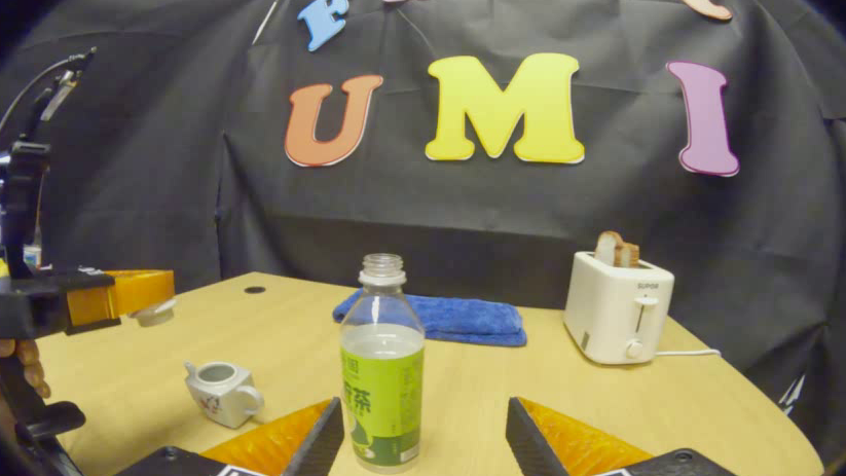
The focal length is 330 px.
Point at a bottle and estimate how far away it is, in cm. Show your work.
Position in the image: (380, 325)
Opposite edges: (342, 362), (423, 362)
Apparent size = 423 - 342 = 81 px
Real size: about 6.0 cm
Distance from the camera = focal length * real size / apparent size = 330 * 6.0 / 81 = 24.4 cm
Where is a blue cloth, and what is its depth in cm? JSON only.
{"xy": [463, 320], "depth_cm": 58.8}
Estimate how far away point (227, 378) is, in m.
0.30
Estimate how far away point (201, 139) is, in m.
1.04
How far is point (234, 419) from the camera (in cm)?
26.8
